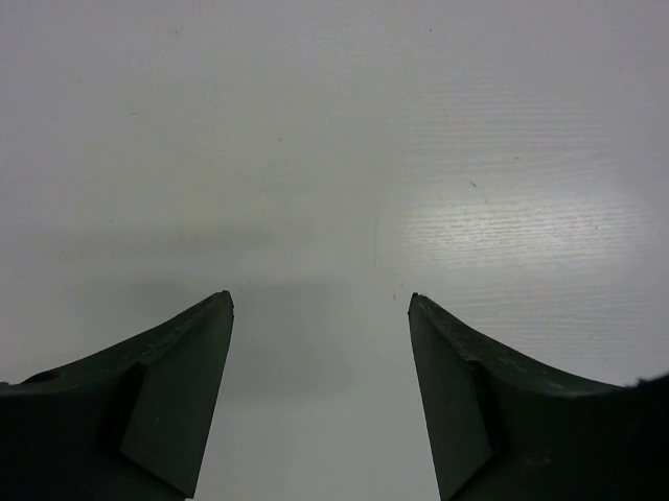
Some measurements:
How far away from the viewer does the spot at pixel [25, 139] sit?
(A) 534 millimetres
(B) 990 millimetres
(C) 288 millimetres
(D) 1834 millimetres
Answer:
C
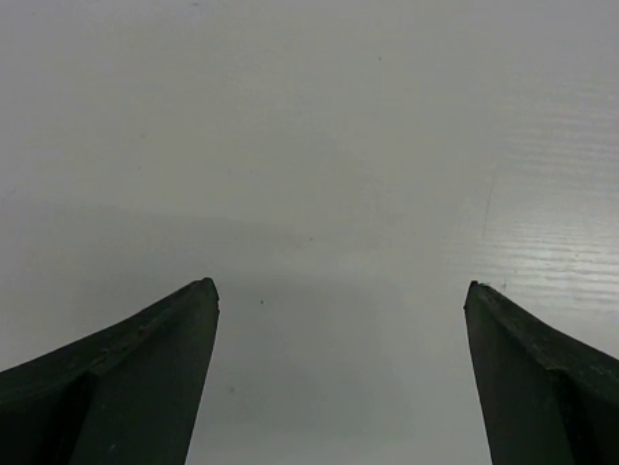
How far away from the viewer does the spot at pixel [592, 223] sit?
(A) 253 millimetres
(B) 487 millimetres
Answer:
A
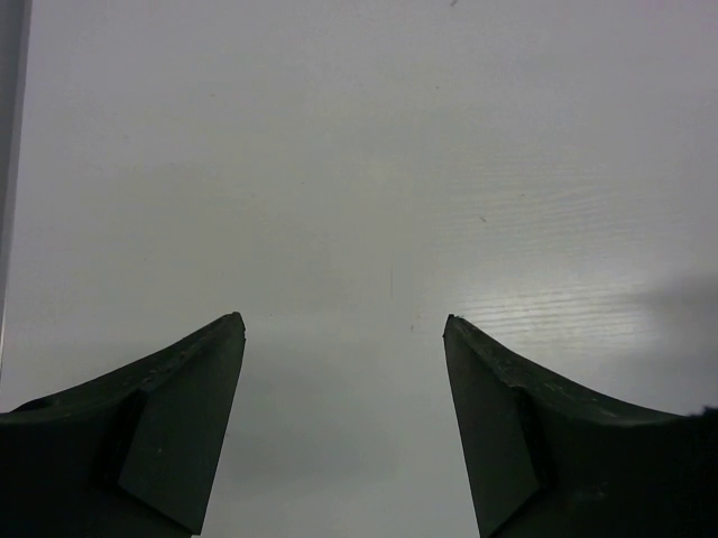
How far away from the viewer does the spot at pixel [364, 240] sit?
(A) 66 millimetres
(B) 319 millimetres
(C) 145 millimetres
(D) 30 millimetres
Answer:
B
